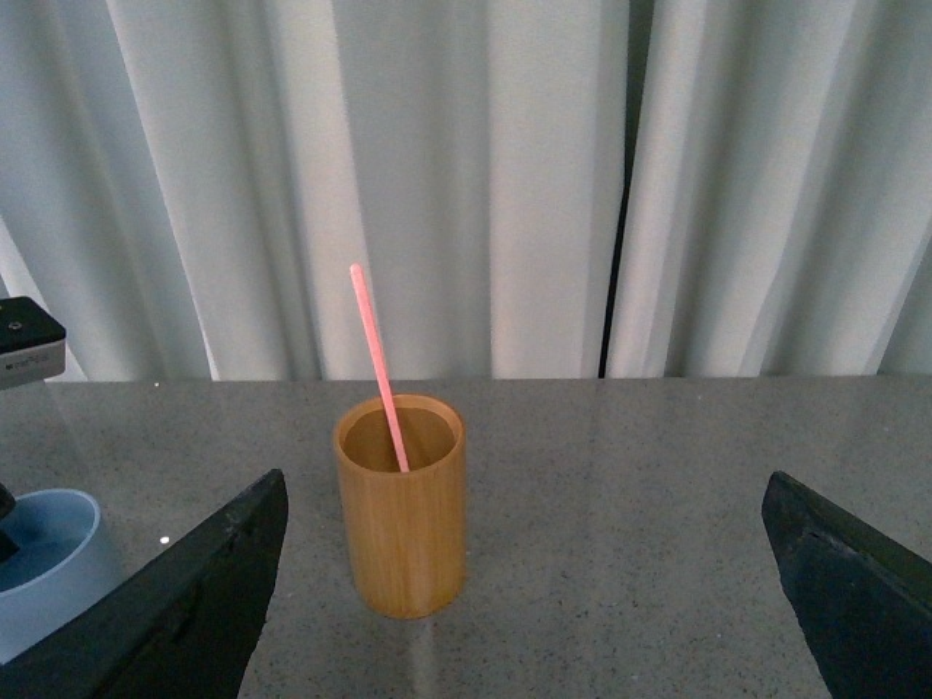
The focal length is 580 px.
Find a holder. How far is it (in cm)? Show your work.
Position in the image: (401, 539)
Edge pixels: (342, 506), (465, 506)
Size in pixels = 465 − 342 = 123 px
Actual size ≈ 7.6 cm
Distance from the camera = focal length × actual size / size in pixels = 580 × 7.6 / 123 = 35.8 cm
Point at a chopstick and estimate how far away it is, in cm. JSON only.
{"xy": [376, 364], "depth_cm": 37.9}
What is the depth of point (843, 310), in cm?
63.2
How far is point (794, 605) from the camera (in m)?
0.092
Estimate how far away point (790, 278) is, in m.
0.603
